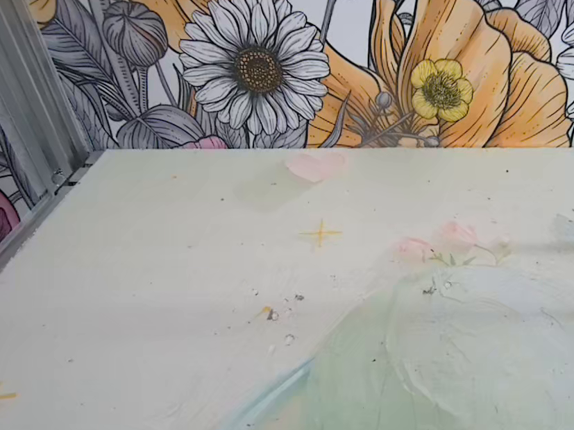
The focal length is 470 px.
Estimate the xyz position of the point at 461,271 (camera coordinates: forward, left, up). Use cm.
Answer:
(29.1, -11.5, -3.5)

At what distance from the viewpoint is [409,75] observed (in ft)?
1.40

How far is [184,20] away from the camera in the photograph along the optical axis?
0.44 metres

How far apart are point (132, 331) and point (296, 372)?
101 millimetres

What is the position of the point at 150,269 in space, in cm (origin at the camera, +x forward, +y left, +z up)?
(33.9, 8.2, -3.5)

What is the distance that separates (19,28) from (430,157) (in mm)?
347

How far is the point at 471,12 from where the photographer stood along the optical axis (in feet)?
1.27

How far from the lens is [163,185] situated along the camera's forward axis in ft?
1.39

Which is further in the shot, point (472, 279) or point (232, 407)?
point (472, 279)

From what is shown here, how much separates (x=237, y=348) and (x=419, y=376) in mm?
102

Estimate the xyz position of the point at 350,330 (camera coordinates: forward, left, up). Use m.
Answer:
(0.269, -0.038, -0.063)

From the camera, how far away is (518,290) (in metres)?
0.27

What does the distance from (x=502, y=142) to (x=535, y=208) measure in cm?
12.7

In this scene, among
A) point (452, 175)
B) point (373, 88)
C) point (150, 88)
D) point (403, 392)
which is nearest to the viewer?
point (403, 392)

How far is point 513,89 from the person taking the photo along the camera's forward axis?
0.41 metres

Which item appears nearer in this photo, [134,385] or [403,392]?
[403,392]

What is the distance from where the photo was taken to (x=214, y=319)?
294mm

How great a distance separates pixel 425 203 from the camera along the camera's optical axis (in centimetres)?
35.7

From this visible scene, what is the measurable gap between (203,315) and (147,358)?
0.04 m

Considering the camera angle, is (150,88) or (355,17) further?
(150,88)

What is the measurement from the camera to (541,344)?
235 mm

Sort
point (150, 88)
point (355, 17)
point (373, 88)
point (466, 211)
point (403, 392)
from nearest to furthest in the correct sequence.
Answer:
point (403, 392) < point (466, 211) < point (355, 17) < point (373, 88) < point (150, 88)

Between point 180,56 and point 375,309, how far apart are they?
293 millimetres
